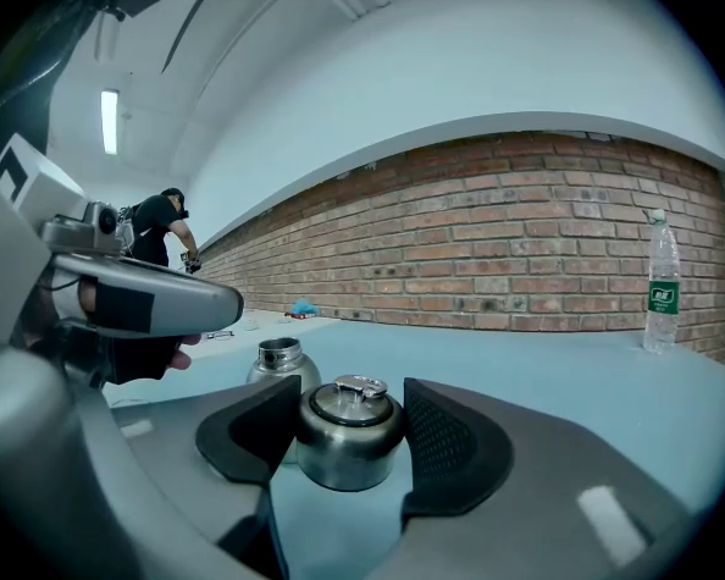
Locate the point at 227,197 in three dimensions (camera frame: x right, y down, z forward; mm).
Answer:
(-1079, -757, 1186)

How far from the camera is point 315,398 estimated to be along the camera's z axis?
7.8 cm

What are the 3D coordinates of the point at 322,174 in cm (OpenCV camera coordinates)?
(-16.7, -50.0, 70.7)

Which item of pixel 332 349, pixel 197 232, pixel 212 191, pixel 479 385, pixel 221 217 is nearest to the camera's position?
pixel 479 385

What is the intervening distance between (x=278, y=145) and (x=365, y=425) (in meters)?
1.24

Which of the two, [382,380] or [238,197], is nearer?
[382,380]

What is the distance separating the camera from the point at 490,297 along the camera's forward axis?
1.653 ft

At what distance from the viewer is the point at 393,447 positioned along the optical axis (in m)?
0.07

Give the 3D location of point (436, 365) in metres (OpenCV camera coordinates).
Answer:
(0.148, 0.150, 0.339)

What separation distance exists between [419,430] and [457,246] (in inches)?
23.29

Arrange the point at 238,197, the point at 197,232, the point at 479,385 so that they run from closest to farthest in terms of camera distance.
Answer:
1. the point at 479,385
2. the point at 238,197
3. the point at 197,232

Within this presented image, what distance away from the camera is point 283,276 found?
3.263 ft

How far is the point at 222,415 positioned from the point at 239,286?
1589 millimetres

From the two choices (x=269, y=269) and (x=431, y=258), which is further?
(x=269, y=269)

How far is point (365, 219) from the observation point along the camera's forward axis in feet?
2.35

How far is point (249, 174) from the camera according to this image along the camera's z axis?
990 millimetres

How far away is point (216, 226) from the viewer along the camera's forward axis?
1308 millimetres

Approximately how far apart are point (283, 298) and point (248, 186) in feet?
2.58

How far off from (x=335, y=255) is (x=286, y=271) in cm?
35.8

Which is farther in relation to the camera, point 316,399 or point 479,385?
point 479,385

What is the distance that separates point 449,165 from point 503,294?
464 mm

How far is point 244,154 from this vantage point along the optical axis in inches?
41.52

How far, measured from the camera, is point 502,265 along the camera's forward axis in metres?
0.48
